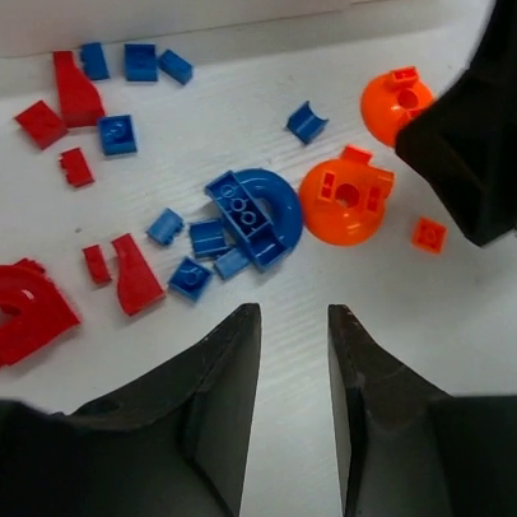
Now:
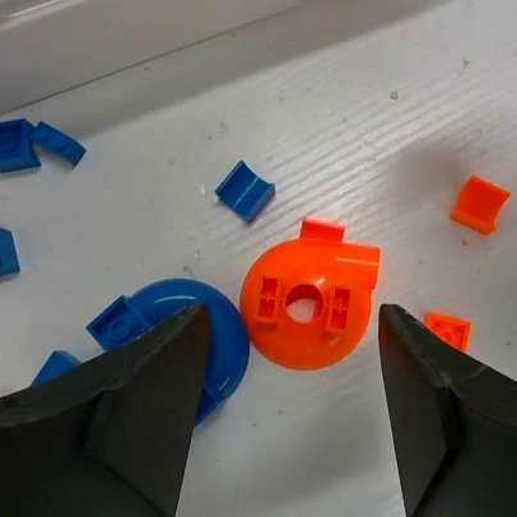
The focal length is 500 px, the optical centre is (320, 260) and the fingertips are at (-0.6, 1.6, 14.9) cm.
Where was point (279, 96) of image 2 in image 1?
[331, 65]
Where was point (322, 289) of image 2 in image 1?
[359, 189]
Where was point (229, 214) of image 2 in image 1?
[293, 137]
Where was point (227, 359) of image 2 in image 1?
[291, 227]
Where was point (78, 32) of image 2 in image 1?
out of view
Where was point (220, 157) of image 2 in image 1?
[288, 98]
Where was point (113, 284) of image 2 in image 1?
[209, 171]
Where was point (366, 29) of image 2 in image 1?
[389, 34]
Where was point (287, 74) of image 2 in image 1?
[336, 52]
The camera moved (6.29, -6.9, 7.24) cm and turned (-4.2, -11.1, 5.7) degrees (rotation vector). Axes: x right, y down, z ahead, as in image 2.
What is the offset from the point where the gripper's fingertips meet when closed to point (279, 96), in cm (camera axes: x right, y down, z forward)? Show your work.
Match in image 1: (331, 65)
Lens distortion: small
Without the rotation = (331, 65) rotated by (4.2, 11.1, -5.7) degrees = (409, 12)
Disparity in x = 409 - 279 = 130 px
Pixels from centre = 409 - 320 = 89 px
Depth = (focal length × move right - pixels from centre × move ahead) / disparity = (500 × 6.29 - 89 × 7.24) / 130 = (3145 - 644.36) / 130 = 2500.64 / 130 = 19.2 cm
Right of the camera = (x - centre x) × depth / focal length = (279 - 320) × 19.2 / 500 = -1.6 cm
Down from the camera = (y - centre y) × depth / focal length = (96 - 260) × 19.2 / 500 = -6.3 cm
Offset = (right, down, depth) - fingertips = (-1.6, -6.3, 19.2) - (-0.6, 1.6, 14.9) = (-1.0, -7.9, 4.3) cm
Would closing now pinch that exact spot? no
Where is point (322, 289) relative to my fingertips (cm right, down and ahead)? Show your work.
Match in image 1: (359, 189)
Lens distortion: small
Without the rotation = (359, 189) rotated by (4.2, 11.1, -5.7) degrees = (451, 139)
Disparity in y = 139 - 289 = -150 px
Pixels from centre = 139 - 260 = -121 px
Depth = (focal length × move down - pixels from centre × move ahead) / disparity = (500 × (-6.9) - (-121) × 7.24) / (-150) = (-3450 - (-876.04)) / (-150) = -2573.96 / (-150) = 17.2 cm
Right of the camera = (x - centre x) × depth / focal length = (322 - 320) × 17.2 / 500 = 0.1 cm
Down from the camera = (y - centre y) × depth / focal length = (289 - 260) × 17.2 / 500 = 1.0 cm
Offset = (right, down, depth) - fingertips = (0.1, 1.0, 17.2) - (-0.6, 1.6, 14.9) = (0.7, -0.6, 2.3) cm
Would closing now pinch that exact spot? no
